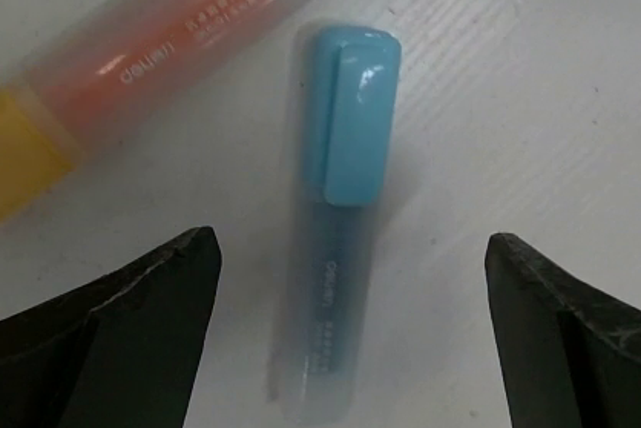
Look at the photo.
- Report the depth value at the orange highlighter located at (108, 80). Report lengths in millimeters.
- Depth: 135 mm.
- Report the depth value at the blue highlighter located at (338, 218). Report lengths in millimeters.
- Depth: 162 mm.
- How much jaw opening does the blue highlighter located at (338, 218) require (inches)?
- That'd be about 0.9 in.
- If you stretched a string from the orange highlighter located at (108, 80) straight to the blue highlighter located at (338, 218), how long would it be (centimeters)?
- 6.6 cm or so.
